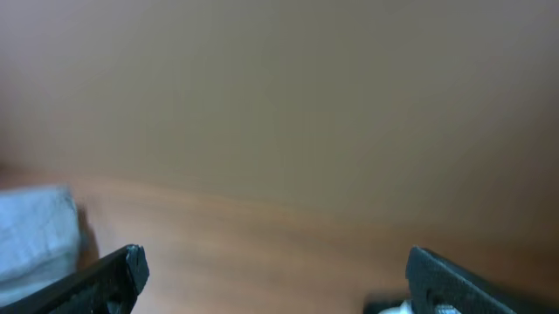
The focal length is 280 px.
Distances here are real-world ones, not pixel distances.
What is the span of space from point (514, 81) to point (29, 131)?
113.9 centimetres

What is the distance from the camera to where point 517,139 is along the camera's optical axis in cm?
51.1

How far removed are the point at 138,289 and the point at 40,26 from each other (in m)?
0.79

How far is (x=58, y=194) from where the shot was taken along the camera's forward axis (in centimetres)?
60.7

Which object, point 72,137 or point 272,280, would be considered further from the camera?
point 72,137

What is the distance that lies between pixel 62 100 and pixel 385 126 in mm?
774

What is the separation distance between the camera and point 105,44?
60.8 cm

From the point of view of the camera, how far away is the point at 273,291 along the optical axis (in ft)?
1.62

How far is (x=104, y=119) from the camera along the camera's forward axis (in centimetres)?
70.7

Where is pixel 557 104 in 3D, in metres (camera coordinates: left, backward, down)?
(-0.471, -0.471, -0.087)

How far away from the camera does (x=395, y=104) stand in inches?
20.95

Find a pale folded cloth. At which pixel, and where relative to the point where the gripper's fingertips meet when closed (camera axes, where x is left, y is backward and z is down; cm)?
[35,235], offset (42.2, -39.7, 10.5)

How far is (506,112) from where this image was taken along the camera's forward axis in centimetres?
49.5

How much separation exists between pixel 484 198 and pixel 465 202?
0.03m

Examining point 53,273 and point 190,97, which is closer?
point 53,273

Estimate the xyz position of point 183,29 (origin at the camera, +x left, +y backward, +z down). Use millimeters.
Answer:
(182, -554, -250)

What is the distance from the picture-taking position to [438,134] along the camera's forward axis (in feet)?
1.77

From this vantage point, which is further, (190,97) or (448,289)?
(190,97)
